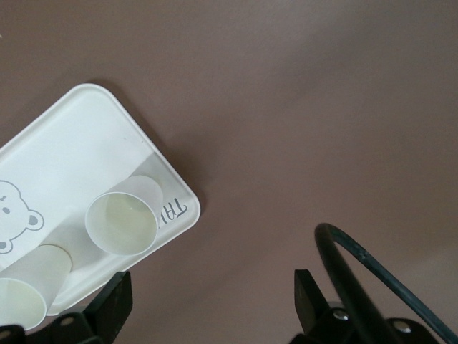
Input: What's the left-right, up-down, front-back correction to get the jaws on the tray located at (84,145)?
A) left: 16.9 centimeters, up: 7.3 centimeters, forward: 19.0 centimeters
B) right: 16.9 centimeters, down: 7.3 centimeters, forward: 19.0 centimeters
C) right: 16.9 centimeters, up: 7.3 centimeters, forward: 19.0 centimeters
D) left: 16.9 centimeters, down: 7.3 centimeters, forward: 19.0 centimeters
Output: A
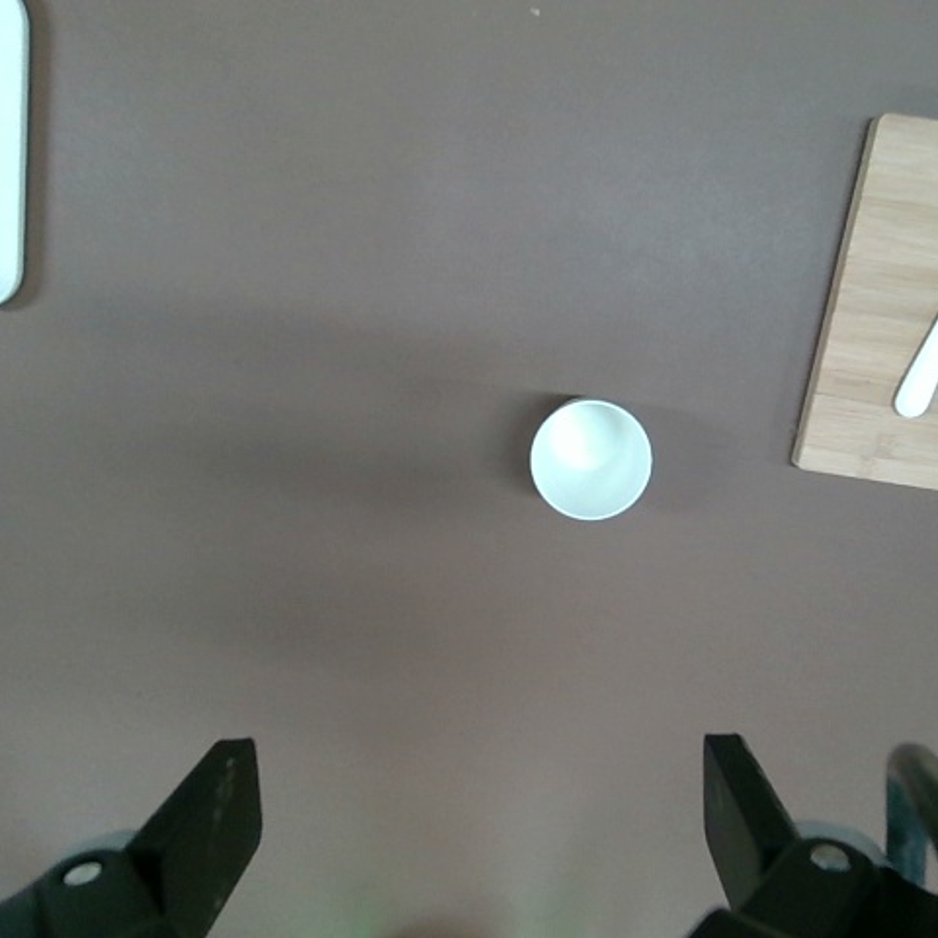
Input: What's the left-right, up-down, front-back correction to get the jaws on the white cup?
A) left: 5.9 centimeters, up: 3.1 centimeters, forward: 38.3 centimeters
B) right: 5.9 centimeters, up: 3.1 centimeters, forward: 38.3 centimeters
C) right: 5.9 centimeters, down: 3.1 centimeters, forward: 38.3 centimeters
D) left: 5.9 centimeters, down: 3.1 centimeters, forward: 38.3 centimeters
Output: B
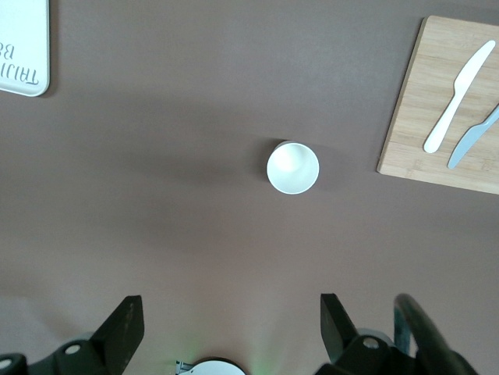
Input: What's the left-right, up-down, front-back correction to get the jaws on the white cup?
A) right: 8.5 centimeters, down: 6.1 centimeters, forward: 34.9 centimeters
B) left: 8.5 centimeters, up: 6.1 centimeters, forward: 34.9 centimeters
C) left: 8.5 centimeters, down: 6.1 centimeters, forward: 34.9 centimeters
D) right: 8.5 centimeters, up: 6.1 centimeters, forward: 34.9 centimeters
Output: D
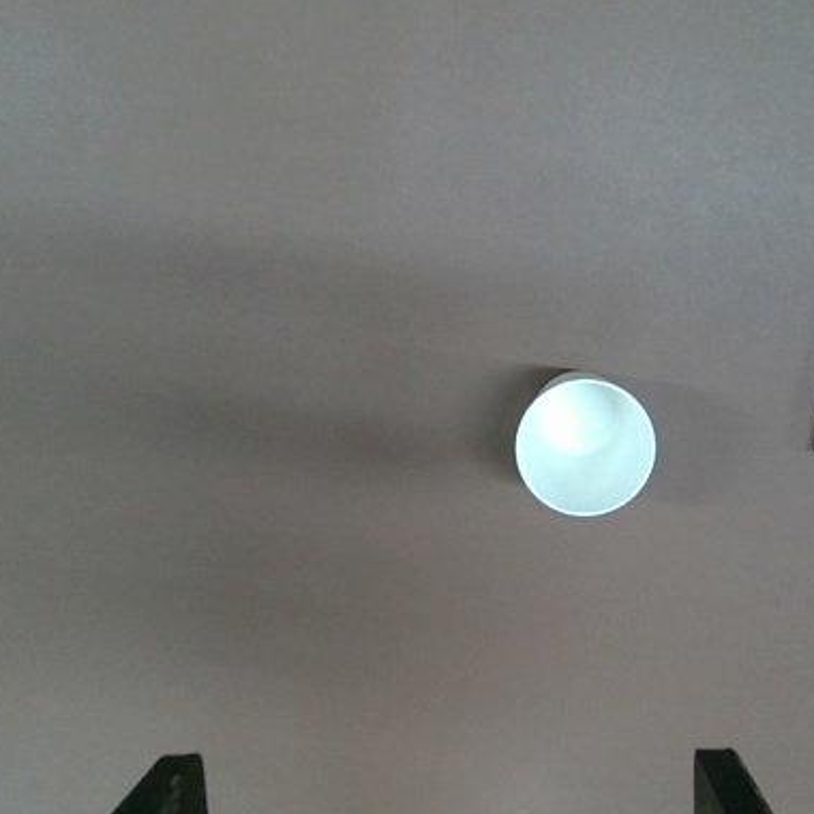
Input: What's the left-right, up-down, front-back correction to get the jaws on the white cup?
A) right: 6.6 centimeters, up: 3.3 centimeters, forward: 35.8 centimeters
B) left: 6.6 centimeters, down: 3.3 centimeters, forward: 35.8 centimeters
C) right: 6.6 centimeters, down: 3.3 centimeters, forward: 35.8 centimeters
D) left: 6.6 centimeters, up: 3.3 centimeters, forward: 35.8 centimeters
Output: A
